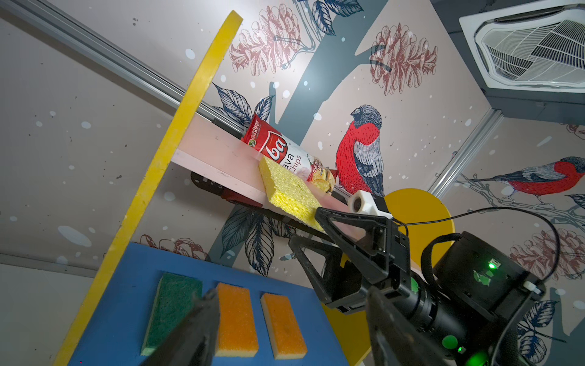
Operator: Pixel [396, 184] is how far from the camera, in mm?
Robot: Approximately 743mm.
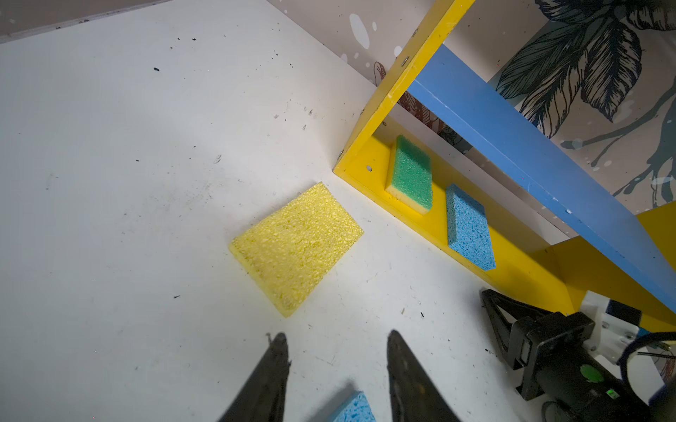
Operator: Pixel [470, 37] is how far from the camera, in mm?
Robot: Approximately 463mm.
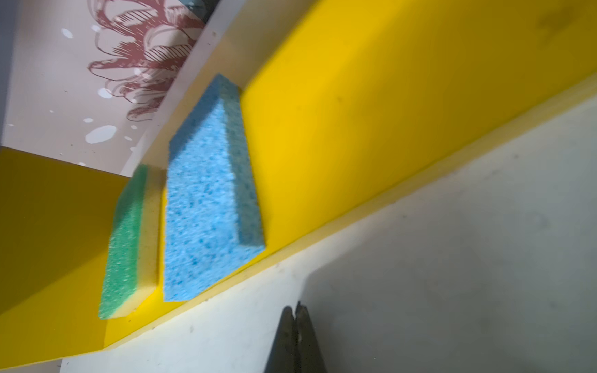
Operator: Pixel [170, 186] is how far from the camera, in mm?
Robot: Approximately 158mm.
